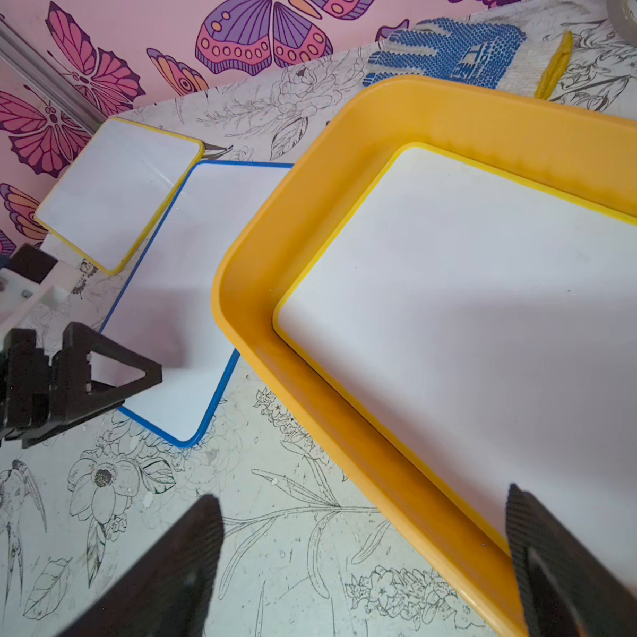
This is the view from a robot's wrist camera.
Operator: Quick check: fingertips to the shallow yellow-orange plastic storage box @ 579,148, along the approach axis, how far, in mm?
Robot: 199 mm.
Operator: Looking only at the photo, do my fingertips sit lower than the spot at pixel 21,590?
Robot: No.
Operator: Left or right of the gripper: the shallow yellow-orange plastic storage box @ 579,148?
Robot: Right.
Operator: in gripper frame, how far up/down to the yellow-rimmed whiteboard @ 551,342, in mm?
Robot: Down: 34 mm.
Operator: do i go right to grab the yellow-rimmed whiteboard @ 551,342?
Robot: Yes.
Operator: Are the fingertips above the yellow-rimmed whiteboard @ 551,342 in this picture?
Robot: No.
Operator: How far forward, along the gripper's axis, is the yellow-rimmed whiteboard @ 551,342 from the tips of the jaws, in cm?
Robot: 14.0 cm.
